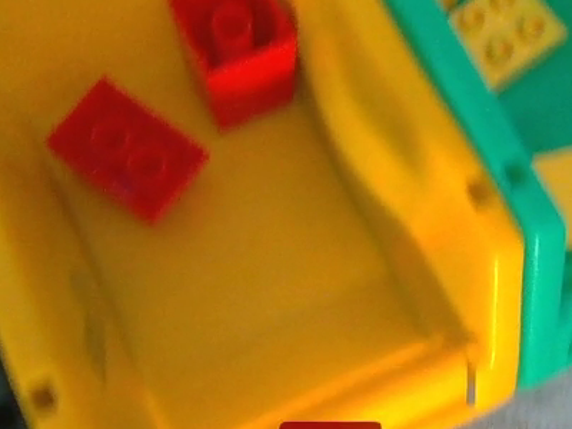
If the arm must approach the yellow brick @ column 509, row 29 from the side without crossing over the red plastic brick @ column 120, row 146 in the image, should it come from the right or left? right
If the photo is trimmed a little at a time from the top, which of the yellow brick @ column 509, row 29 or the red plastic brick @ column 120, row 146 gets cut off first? the yellow brick
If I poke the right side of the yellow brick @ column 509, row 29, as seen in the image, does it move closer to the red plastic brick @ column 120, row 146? yes
